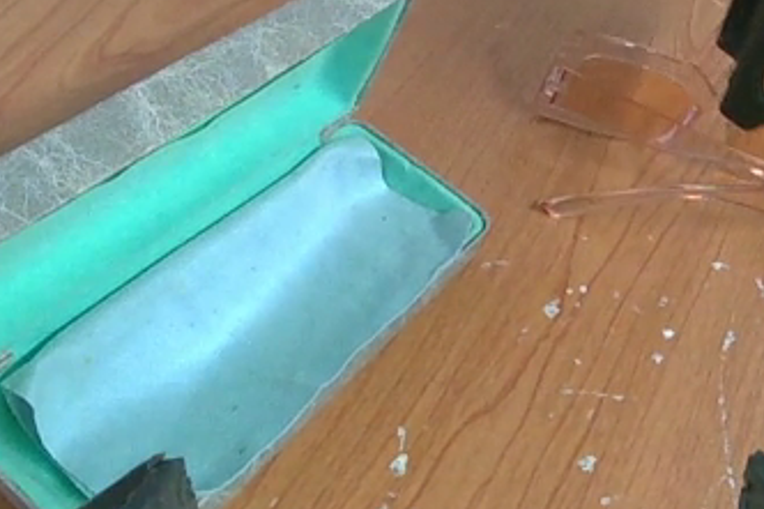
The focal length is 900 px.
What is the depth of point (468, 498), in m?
0.26
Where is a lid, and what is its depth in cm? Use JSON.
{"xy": [5, 254], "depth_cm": 19.2}
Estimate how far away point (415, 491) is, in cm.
25.6
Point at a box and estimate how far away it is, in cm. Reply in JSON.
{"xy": [65, 321], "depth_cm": 23.9}
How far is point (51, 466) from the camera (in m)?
0.23
